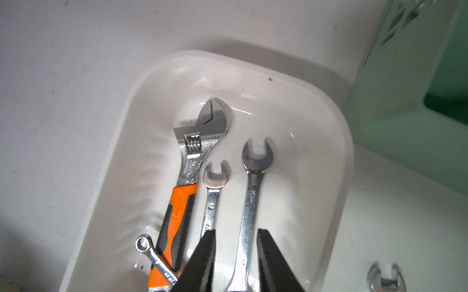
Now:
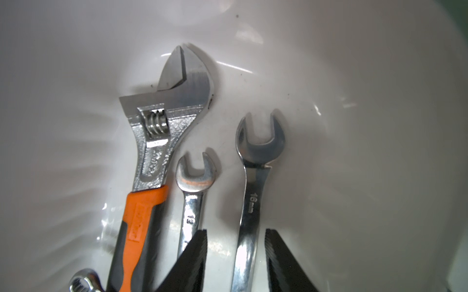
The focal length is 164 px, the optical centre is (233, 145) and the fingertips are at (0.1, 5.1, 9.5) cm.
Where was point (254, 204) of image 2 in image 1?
[253, 198]
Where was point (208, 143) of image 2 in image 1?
[223, 157]
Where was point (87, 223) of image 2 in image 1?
[145, 206]
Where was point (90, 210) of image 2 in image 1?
[148, 198]
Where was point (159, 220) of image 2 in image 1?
[192, 205]
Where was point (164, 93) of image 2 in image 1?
[199, 126]
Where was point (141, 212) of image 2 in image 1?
[181, 199]
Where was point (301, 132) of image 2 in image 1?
[284, 150]
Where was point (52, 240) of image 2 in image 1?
[125, 214]
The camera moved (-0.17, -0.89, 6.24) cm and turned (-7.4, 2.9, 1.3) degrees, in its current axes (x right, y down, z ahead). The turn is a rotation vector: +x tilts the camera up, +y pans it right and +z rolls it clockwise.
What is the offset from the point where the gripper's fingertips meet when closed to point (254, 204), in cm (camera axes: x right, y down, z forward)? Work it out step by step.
Same point in image 1: (253, 198)
Lens distortion: small
Without the rotation = (253, 198) rotated by (7.4, -2.9, -1.3) degrees = (245, 175)
Disparity in y = 175 - 204 = -29 px
Pixels from centre = 175 - 145 = 30 px
Depth = (focal length * move down - pixels from centre * move ahead) / disparity = (164 * (-0.89) - 30 * 6.24) / (-29) = (-145.96 - 187.2) / (-29) = -333.16 / (-29) = 11.5 cm
Right of the camera: about 1.5 cm
Down from the camera: about 3.9 cm
From the fingertips = (right, down, depth) - fingertips = (1.5, 3.9, 11.5) - (0.1, 5.1, 9.5) = (1.4, -1.2, 2.0) cm
If I closed now, would that point be between the fingertips? no
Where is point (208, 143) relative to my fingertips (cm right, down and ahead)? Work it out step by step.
Same point in image 1: (223, 157)
Lens distortion: small
Without the rotation = (223, 157) rotated by (7.4, -2.9, -1.3) degrees = (215, 136)
Disparity in x = 215 - 208 = 7 px, too small to triangulate
Depth: about 10.9 cm
Right of the camera = (x - centre x) * depth / focal length = (208 - 233) * 10.9 / 164 = -1.7 cm
Down from the camera = (y - centre y) * depth / focal length = (143 - 145) * 10.9 / 164 = -0.1 cm
From the fingertips = (right, down, depth) - fingertips = (-1.7, -0.1, 10.9) - (0.1, 5.1, 9.5) = (-1.8, -5.2, 1.4) cm
If I closed now, would that point be between the fingertips? no
